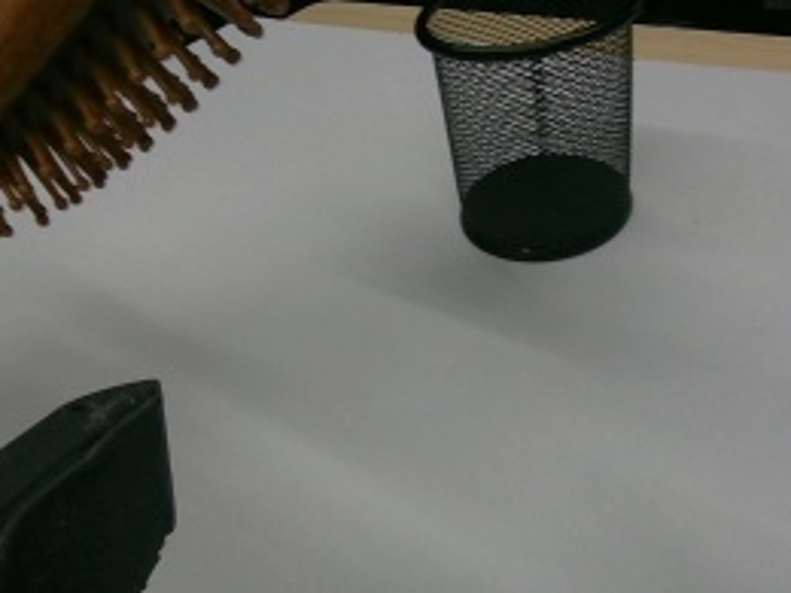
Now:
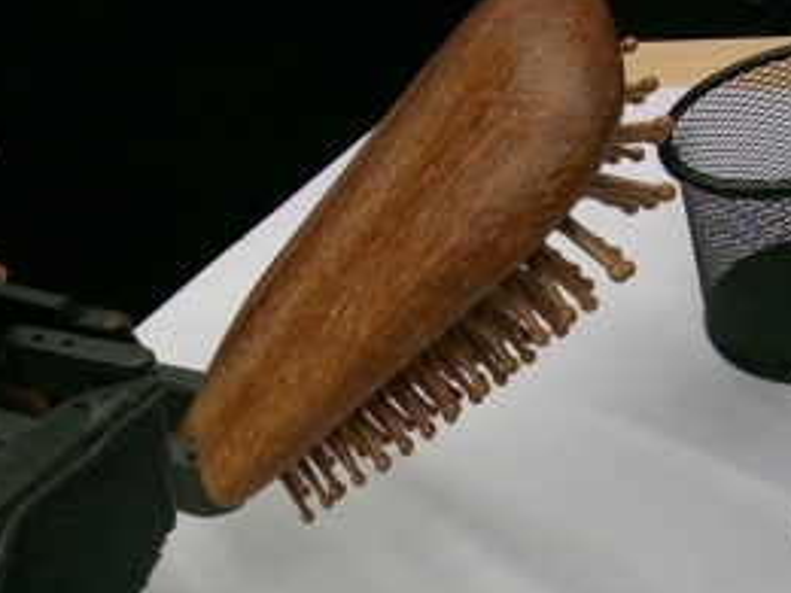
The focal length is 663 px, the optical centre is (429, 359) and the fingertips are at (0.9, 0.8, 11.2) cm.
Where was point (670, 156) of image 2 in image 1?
[425, 28]
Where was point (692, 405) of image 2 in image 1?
[442, 278]
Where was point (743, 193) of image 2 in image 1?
[477, 56]
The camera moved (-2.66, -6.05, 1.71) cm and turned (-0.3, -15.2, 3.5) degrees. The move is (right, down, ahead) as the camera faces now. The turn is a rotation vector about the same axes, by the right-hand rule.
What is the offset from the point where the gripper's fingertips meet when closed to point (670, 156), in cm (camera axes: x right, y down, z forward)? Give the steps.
Match in image 1: (425, 28)
Lens distortion: small
With the camera's turn undone = (425, 28) rotated by (0.3, 15.2, -3.5) degrees = (584, 9)
Parallax in y = 9 - 156 = -147 px
Pixels from centre = 9 - 359 = -350 px
Depth = (focal length * move down - pixels from centre * move ahead) / parallax = (663 * (-6.05) - (-350) * 1.71) / (-147) = (-4011.15 - (-598.5)) / (-147) = -3412.65 / (-147) = 23.2 cm
Right of the camera = (x - centre x) * depth / focal length = (670 - 429) * 23.2 / 663 = 8.4 cm
Down from the camera = (y - centre y) * depth / focal length = (156 - 359) * 23.2 / 663 = -7.1 cm
Offset = (right, down, depth) - fingertips = (8.4, -7.1, 23.2) - (0.9, 0.8, 11.2) = (7.5, -7.9, 12.0) cm
Is that point where the fingertips would close? no
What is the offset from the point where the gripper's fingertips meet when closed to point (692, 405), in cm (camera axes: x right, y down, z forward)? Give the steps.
Match in image 1: (442, 278)
Lens distortion: small
With the camera's turn undone = (442, 278) rotated by (0.3, 15.2, -3.5) degrees = (618, 265)
Parallax in y = 265 - 405 = -140 px
Pixels from centre = 265 - 359 = -94 px
Depth = (focal length * move down - pixels from centre * move ahead) / parallax = (663 * (-6.05) - (-94) * 1.71) / (-140) = (-4011.15 - (-160.74)) / (-140) = -3850.41 / (-140) = 27.5 cm
Right of the camera = (x - centre x) * depth / focal length = (692 - 429) * 27.5 / 663 = 10.9 cm
Down from the camera = (y - centre y) * depth / focal length = (405 - 359) * 27.5 / 663 = 1.9 cm
Offset = (right, down, depth) - fingertips = (10.9, 1.9, 27.5) - (0.9, 0.8, 11.2) = (10.0, 1.1, 16.3) cm
Is that point where the fingertips would close? no
